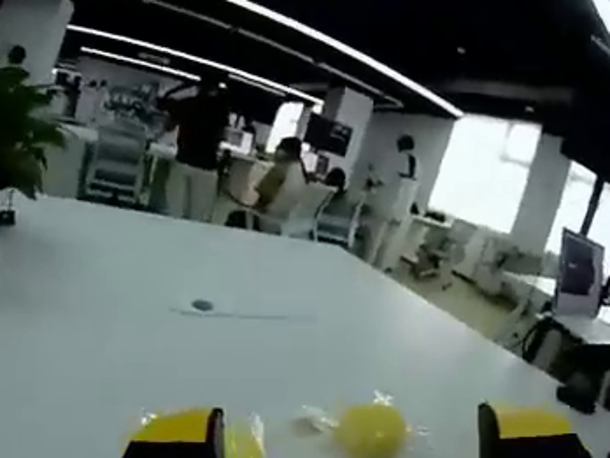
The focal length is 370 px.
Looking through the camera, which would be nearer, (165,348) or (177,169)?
(165,348)

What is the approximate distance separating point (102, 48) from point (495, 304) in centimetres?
729.8

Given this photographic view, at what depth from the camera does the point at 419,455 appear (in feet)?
1.262

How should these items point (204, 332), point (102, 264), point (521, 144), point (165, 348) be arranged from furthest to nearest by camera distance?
point (521, 144) → point (102, 264) → point (204, 332) → point (165, 348)

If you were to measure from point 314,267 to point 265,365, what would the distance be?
588mm

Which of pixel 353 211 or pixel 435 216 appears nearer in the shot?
pixel 353 211

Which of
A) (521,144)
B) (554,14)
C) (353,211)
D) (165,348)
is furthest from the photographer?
(521,144)

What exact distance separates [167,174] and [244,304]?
8.399 ft

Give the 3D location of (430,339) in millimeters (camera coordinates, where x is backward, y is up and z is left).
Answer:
(-776, -250, -278)

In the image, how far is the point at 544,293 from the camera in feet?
6.269

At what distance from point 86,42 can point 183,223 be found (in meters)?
6.028

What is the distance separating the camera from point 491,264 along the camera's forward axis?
4539 mm

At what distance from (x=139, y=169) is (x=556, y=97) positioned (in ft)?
15.034

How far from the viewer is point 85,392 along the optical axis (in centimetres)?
33.2

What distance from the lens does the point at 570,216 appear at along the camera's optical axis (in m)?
3.973

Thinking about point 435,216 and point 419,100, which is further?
point 419,100

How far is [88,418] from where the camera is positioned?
0.977ft

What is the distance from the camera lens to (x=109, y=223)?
89.5 centimetres

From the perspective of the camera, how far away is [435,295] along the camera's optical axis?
162.73 inches

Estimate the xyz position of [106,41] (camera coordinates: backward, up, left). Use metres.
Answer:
(-5.114, 3.168, 3.510)

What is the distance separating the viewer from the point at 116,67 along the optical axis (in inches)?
211.64

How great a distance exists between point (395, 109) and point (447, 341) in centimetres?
652.5

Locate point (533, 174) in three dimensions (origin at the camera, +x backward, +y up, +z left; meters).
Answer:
(-4.515, 0.800, -3.219)
